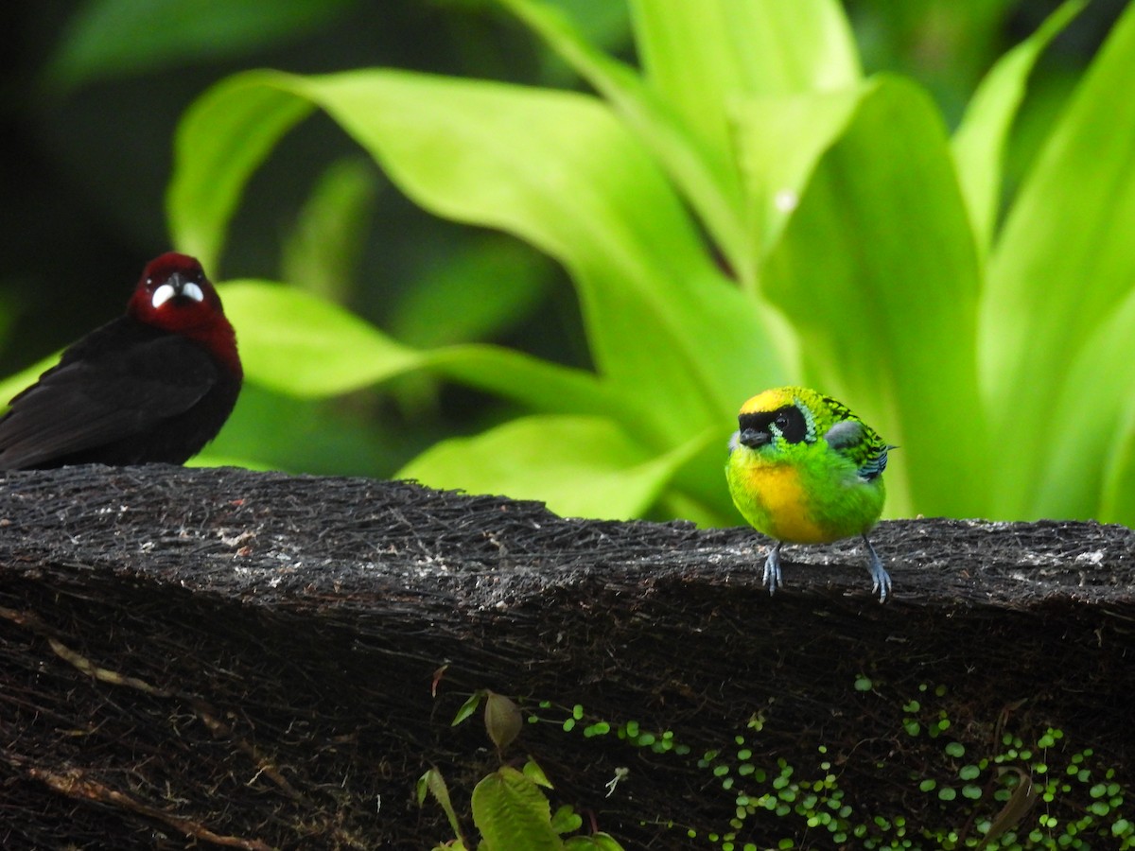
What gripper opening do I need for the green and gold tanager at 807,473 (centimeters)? I'd say 5.3 cm.
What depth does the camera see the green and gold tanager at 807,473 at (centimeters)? 65.6 cm.
